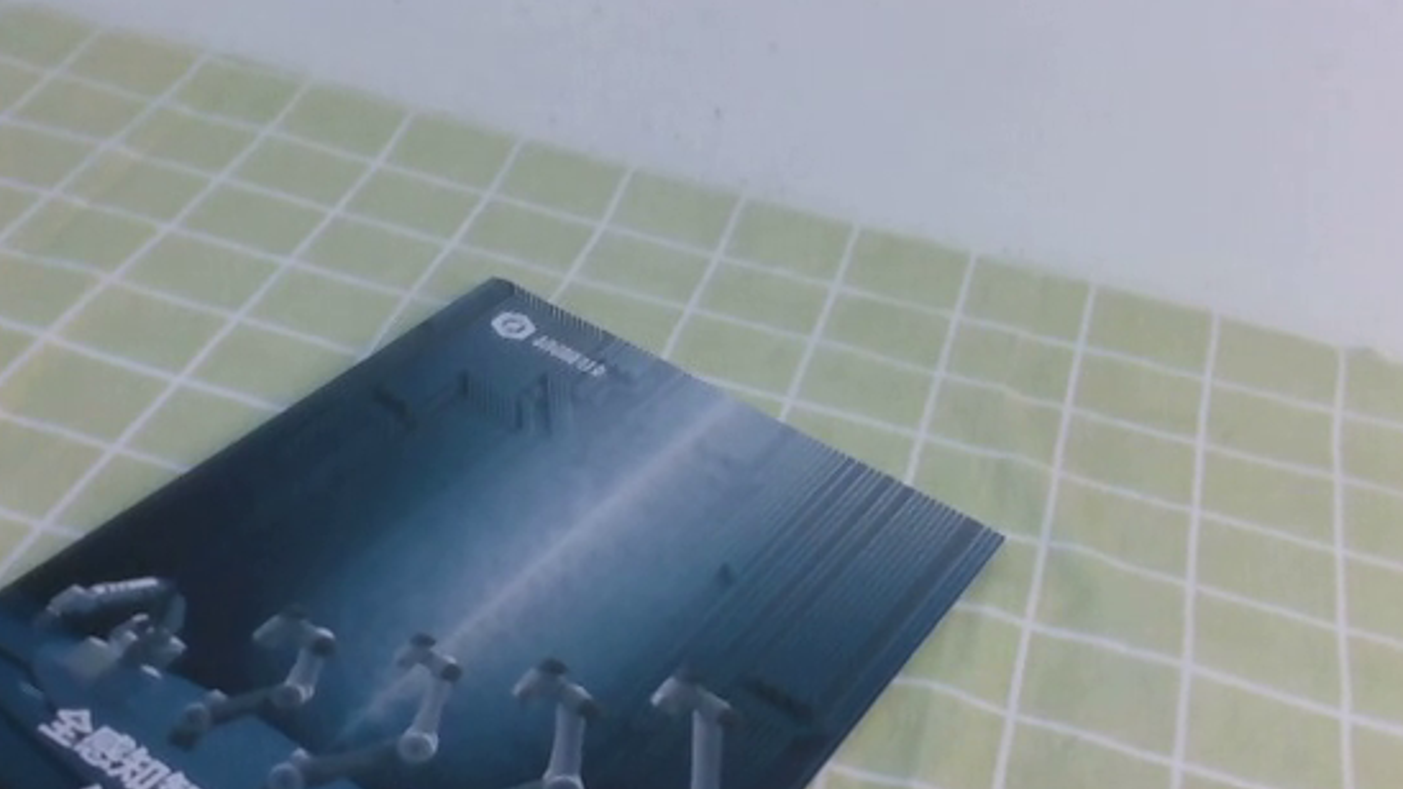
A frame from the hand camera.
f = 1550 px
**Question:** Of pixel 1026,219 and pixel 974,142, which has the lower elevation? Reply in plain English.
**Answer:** The one that's lower is pixel 1026,219.

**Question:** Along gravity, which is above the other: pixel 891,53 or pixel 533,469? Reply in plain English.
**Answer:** The one that's higher is pixel 891,53.

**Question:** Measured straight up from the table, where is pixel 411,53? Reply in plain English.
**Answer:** Pixel 411,53 is 15 mm above the table.

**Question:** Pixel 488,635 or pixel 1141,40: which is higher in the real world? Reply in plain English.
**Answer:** Of pixel 488,635 and pixel 1141,40, pixel 1141,40 is higher.

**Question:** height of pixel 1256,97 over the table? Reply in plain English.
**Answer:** Pixel 1256,97 is 86 mm above the table.

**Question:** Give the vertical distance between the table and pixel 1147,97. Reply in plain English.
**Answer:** Relative to the table, the height of pixel 1147,97 is 76 mm.

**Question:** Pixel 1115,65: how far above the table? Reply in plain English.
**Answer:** Relative to the table, the height of pixel 1115,65 is 84 mm.

